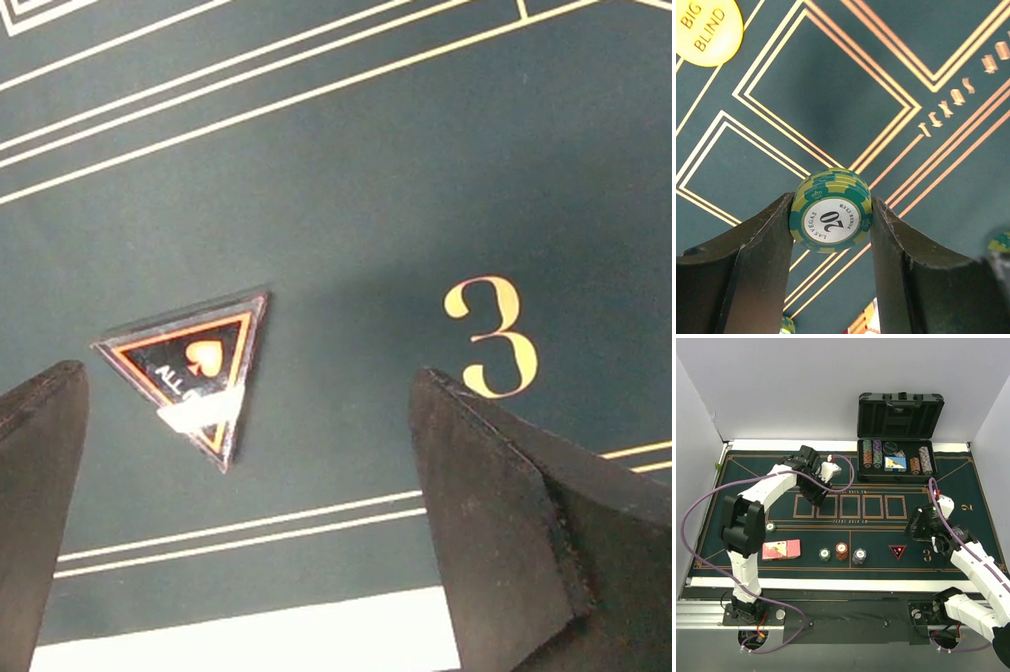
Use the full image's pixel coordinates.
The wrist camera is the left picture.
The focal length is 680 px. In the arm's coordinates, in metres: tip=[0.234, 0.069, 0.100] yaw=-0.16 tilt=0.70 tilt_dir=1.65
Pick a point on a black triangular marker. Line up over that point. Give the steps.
Black triangular marker: pixel (190, 369)
Where the gripper would land: (308, 292)
Gap right in the image ≈ -0.043 m
Gap up in the image ≈ -0.029 m
Image right, in the arm's axes = (cos(yaw), sin(yaw)) = (cos(-0.16), sin(-0.16)) = (0.987, -0.159)
Image up, in the arm's axes = (-sin(yaw), cos(yaw)) = (0.159, 0.987)
Move = gap right * image right + gap up * image up = -0.043 * (0.987, -0.159) + (-0.029) * (0.159, 0.987) = (-0.047, -0.022) m
New position = tip + move = (0.234, 0.069) + (-0.047, -0.022) = (0.187, 0.047) m
Distance to move = sqrt((-0.047)^2 + (-0.022)^2) = 0.052 m
Lined up before the move (within 0.02 m)? 0.052 >= 0.02, so no
